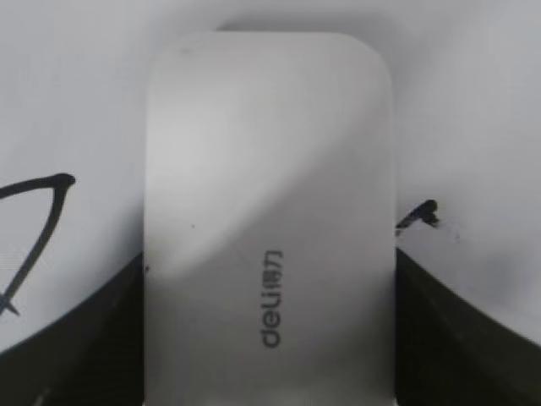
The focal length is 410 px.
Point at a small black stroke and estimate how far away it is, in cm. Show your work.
Position in the image: (420, 211)
Endpoints: (400, 220), (437, 212)
Size in pixels = sqrt((437 - 400)^2 + (220 - 212)^2) = 38 px
Actual size: about 1.3 cm
Distance from the camera = focal length * actual size / size in pixels = 410 * 1.3 / 38 = 14.0 cm
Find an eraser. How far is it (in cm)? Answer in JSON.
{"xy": [269, 211], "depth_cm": 10.0}
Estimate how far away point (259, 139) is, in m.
0.101
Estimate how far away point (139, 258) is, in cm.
10.8
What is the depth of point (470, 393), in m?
0.068
